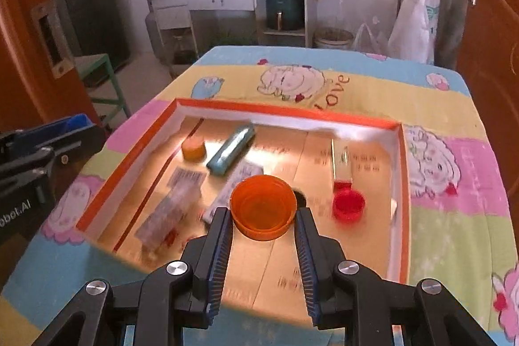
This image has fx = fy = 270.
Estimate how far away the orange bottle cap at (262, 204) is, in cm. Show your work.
Physical span: about 3.1 cm
Edges: (253, 175), (274, 239)
Span in the image = sqrt((274 - 253)^2 + (239 - 175)^2) = 67 px
Depth = focal length * physical span / span in the image = 270 * 3.1 / 67 = 12.5 cm
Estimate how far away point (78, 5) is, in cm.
178.6
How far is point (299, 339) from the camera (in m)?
0.166
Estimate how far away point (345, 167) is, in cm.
26.1
